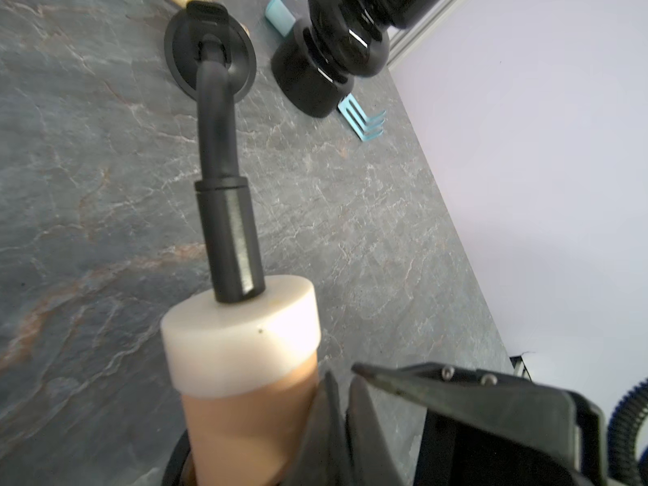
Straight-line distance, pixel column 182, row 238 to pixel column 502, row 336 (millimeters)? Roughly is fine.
614 mm
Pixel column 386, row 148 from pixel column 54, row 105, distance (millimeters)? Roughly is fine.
405 mm
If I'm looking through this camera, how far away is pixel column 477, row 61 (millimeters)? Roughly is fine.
552 mm
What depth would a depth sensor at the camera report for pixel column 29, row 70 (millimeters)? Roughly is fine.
160 mm
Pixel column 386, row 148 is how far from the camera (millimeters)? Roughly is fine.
460 mm
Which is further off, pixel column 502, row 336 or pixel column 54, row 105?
pixel column 502, row 336
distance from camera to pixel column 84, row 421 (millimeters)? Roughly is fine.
128 mm
